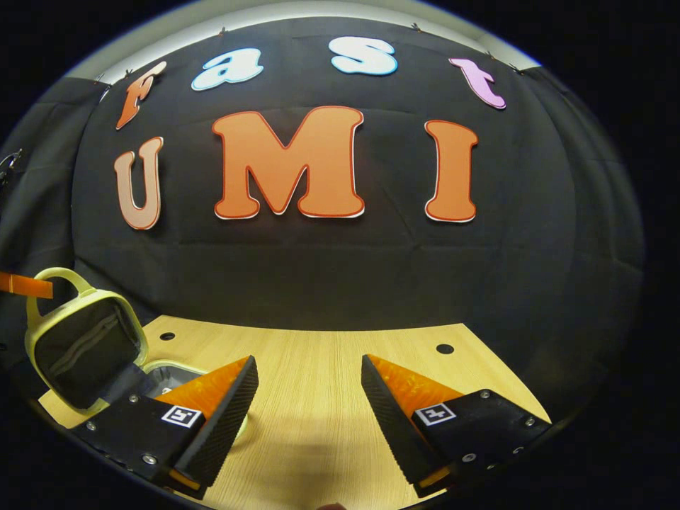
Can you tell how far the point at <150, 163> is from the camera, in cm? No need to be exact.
39 centimeters
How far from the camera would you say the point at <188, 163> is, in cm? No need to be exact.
41 centimeters
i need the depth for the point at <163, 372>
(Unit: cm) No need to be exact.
30 centimeters
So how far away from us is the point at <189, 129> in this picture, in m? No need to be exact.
0.38 meters
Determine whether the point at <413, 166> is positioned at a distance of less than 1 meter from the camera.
yep
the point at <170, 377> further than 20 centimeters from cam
yep
